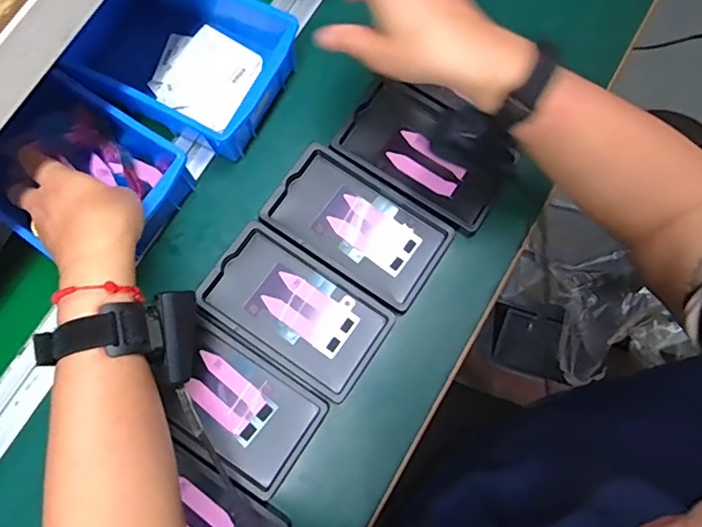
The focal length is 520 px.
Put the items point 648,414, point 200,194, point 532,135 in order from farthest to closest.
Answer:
point 200,194, point 532,135, point 648,414

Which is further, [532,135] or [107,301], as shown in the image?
[532,135]

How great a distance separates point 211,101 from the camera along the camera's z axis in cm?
49.6

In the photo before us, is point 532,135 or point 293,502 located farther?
point 293,502

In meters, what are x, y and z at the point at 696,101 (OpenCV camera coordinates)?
(0.745, -0.348, 1.124)

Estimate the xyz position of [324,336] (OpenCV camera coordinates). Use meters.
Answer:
(-0.024, 0.066, 0.465)

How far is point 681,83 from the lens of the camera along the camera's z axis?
1.084 m

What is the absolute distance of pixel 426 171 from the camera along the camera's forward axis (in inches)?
19.55

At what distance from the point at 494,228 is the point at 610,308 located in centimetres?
36.3

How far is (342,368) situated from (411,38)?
27.0 centimetres

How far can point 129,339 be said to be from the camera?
13.40 inches

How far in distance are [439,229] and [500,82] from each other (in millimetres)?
160

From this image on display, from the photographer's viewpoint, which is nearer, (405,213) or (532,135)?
(532,135)

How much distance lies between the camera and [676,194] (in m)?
0.359

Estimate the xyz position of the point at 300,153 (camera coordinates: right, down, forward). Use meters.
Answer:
(-0.048, -0.106, 0.502)

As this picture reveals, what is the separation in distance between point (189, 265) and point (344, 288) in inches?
5.65

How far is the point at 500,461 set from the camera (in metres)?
0.324

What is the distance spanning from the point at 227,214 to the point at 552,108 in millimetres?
295

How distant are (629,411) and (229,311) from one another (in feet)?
1.053

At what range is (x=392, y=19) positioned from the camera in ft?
1.164

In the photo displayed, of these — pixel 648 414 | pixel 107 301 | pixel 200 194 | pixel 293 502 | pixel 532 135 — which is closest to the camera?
pixel 648 414

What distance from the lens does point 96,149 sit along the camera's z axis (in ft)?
1.518

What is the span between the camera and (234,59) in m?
0.503
